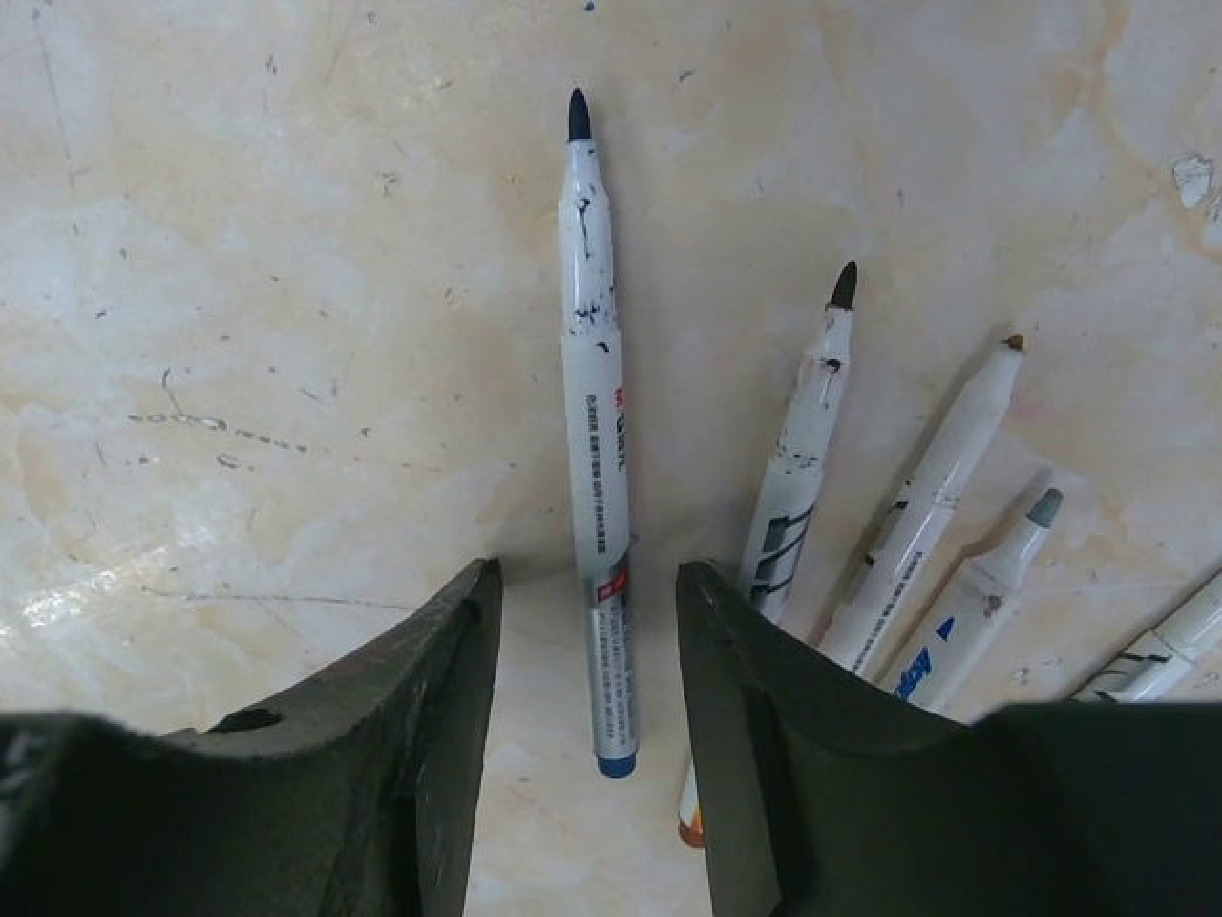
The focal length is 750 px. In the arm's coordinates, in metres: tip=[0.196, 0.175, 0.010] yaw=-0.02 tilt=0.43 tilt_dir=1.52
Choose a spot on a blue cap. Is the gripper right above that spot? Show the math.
Blue cap: at (613, 768)
Going straight down, the gripper lands at: (592, 566)
Error right in the image ≈ 0.005 m
Error up in the image ≈ -0.048 m
Image right, in the arm's axes = (cos(yaw), sin(yaw)) = (cos(-0.02), sin(-0.02)) = (1.000, -0.020)
Image up, in the arm's axes = (-sin(yaw), cos(yaw)) = (0.020, 1.000)
Move = error right × image right + error up × image up = 0.005 × (1.000, -0.020) + (-0.048) × (0.020, 1.000) = (0.004, -0.048) m
New position = tip + move = (0.196, 0.175) + (0.004, -0.048) = (0.200, 0.127) m
Distance to move = √(0.004² + (-0.048)²) = 0.048 m
Lined up (within 0.02 m)? 0.048 ≥ 0.02, so no
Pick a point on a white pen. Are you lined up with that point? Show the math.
White pen: at (919, 516)
Going straight down, the gripper lands at: (592, 566)
Error right in the image ≈ 0.060 m
Error up in the image ≈ 0.016 m
Image right, in the arm's axes = (cos(yaw), sin(yaw)) = (cos(-0.02), sin(-0.02)) = (1.000, -0.020)
Image up, in the arm's axes = (-sin(yaw), cos(yaw)) = (0.020, 1.000)
Move = error right × image right + error up × image up = 0.060 × (1.000, -0.020) + 0.016 × (0.020, 1.000) = (0.060, 0.015) m
New position = tip + move = (0.196, 0.175) + (0.060, 0.015) = (0.256, 0.190) m
Distance to move = √(0.060² + 0.015²) = 0.062 m
Lined up (within 0.02 m)? 0.062 ≥ 0.02, so no
